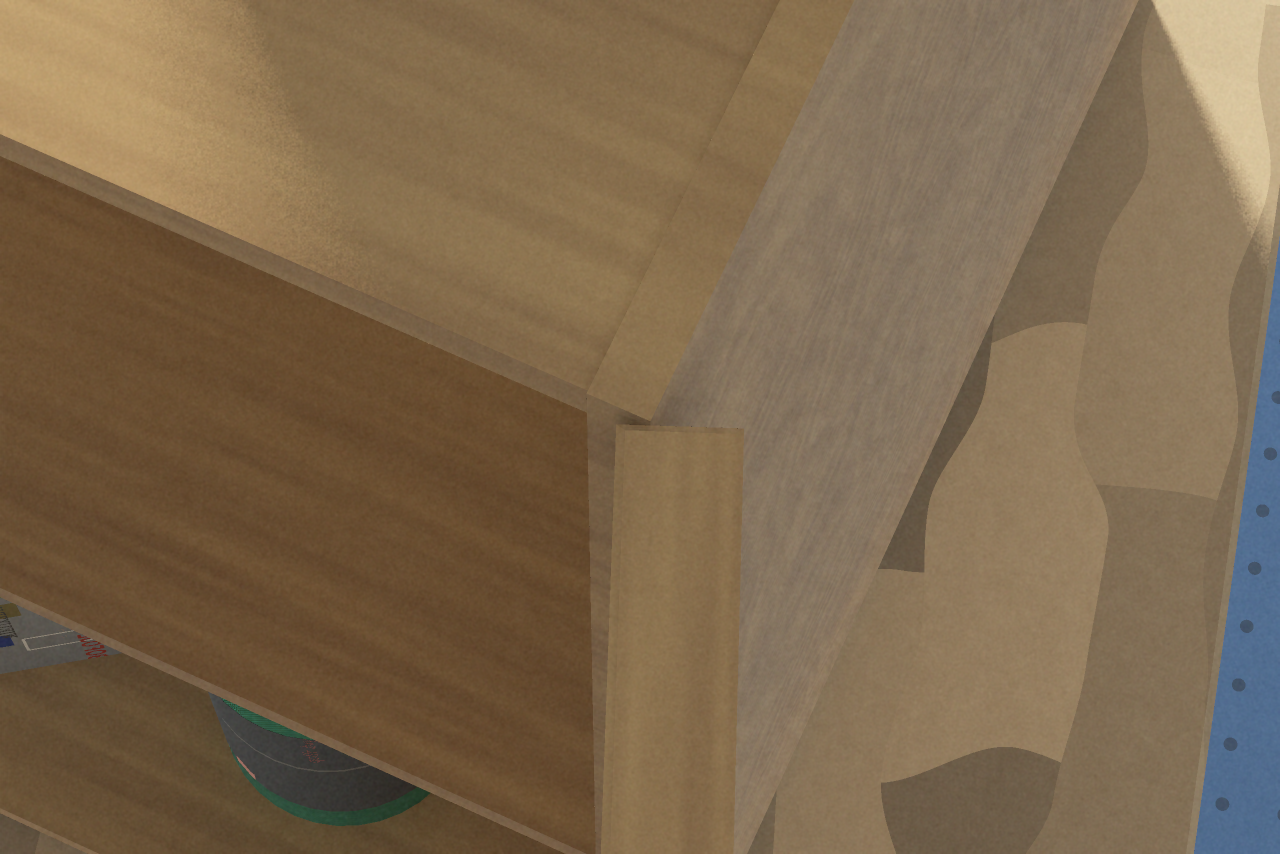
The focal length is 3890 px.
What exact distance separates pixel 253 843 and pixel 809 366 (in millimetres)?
363

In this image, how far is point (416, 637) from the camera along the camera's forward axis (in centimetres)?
66.4

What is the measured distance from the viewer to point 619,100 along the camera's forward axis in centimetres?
43.7

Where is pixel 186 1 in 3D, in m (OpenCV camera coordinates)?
(-0.051, -0.048, 0.441)

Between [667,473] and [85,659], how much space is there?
50.6cm

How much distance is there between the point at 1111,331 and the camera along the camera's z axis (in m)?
0.95

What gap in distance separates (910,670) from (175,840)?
0.18 m

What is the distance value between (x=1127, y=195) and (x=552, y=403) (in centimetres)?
31.5

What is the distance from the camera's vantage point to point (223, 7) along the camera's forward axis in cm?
44.1

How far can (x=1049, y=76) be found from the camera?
787 millimetres

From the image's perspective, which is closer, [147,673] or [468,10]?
[468,10]

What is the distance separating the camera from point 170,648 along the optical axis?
663 mm

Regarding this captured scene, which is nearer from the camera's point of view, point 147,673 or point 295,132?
point 295,132

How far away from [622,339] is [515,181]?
0.88 inches

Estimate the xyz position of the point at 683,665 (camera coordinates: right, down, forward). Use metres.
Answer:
(0.005, 0.025, 0.416)

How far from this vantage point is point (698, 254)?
43.1cm

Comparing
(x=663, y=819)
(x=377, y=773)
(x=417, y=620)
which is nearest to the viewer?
(x=663, y=819)

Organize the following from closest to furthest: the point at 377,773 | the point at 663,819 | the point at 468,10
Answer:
1. the point at 663,819
2. the point at 468,10
3. the point at 377,773

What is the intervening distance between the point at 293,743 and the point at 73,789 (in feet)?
0.31

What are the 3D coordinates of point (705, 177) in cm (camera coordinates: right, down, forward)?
(0.7, -2.8, 43.4)

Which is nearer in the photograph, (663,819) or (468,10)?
(663,819)

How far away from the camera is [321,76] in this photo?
0.44 m

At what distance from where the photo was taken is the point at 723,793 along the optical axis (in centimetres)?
41.2
